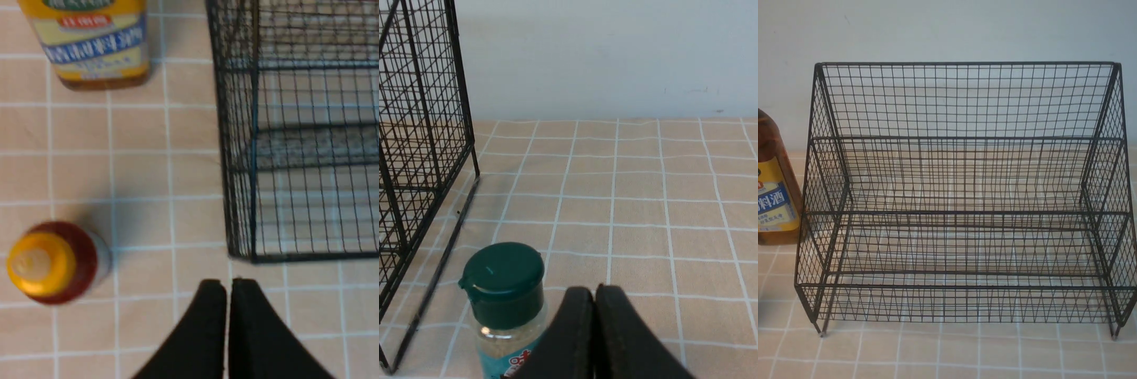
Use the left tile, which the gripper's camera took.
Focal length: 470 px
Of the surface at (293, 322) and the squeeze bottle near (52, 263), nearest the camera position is the squeeze bottle near (52, 263).
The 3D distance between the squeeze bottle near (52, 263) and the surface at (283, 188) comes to 22.5 cm.
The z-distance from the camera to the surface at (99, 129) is 40.8 cm.
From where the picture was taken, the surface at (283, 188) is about 41.2 cm away.
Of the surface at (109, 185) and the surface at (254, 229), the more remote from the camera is the surface at (109, 185).
